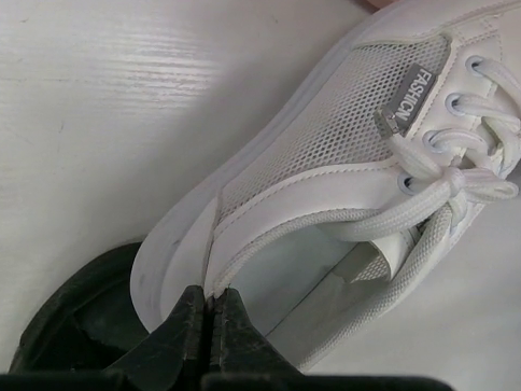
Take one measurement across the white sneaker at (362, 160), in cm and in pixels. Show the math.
True size ≈ 8.4 cm
Endpoints: (295, 93), (450, 248)
Apparent size = √((450 - 295)² + (248 - 93)²) = 219 px
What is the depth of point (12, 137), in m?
0.199
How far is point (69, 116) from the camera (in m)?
0.206
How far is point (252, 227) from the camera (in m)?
0.135
